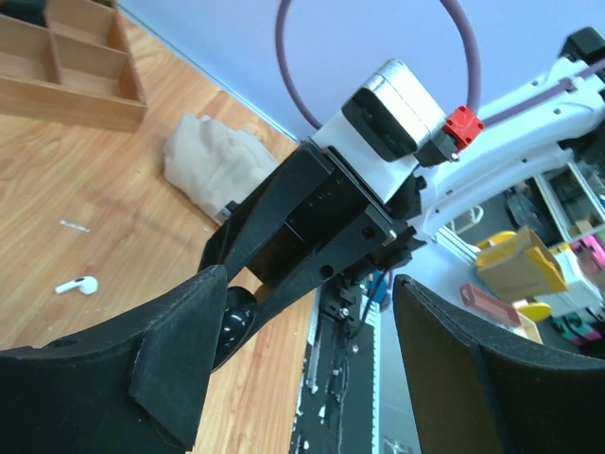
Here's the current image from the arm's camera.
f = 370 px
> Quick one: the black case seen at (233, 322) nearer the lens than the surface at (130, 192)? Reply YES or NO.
YES
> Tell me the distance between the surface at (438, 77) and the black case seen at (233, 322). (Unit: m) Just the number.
0.648
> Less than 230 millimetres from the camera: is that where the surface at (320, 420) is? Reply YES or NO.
NO
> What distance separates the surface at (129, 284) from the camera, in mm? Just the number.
368
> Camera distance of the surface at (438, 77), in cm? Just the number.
66.7
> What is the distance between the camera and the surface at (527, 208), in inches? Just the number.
159.1
